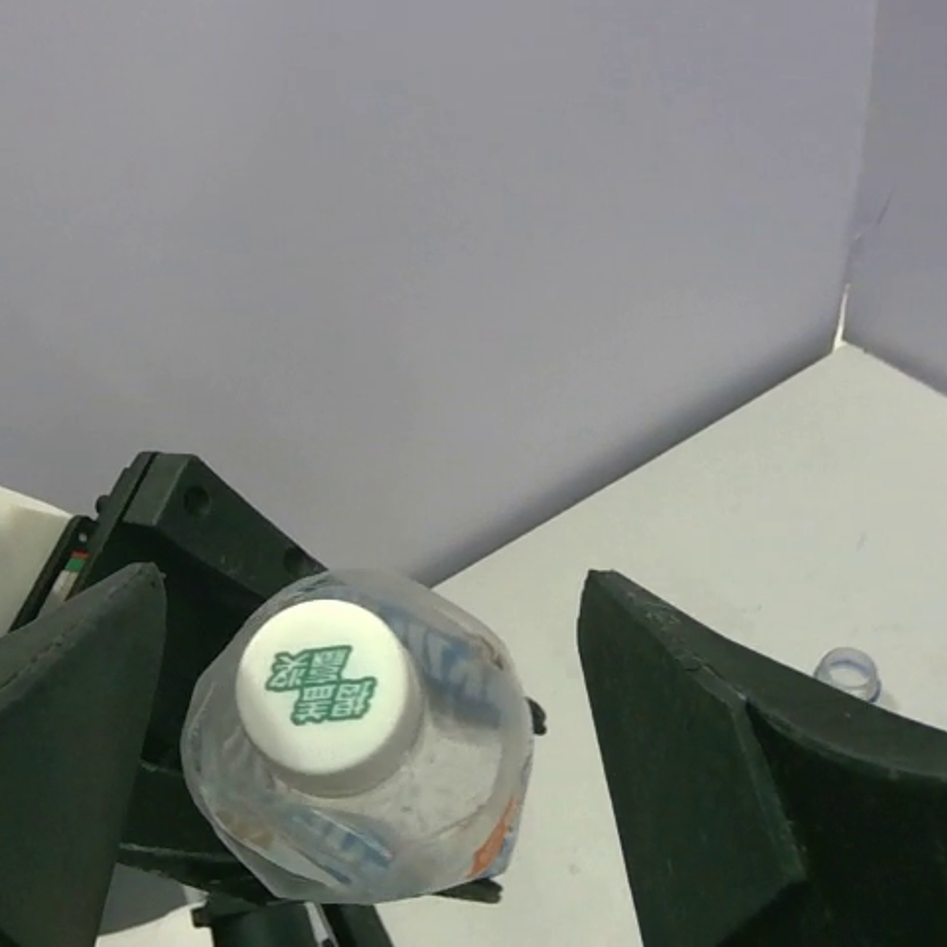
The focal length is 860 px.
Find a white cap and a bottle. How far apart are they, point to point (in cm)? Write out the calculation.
White cap: at (326, 675), depth ≈ 14.4 cm
Bottle: at (360, 719), depth ≈ 14.2 cm
Difference in the image plane ≈ 0.9 cm
Depth difference = 14.4 - 14.2 = 0.2 cm
Total distance = √(difference in the image plane² + depth difference²) = √(0.9² + 0.2²) = 0.9 cm
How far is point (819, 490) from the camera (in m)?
0.792
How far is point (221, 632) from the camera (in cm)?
22.9
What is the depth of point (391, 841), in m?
0.161
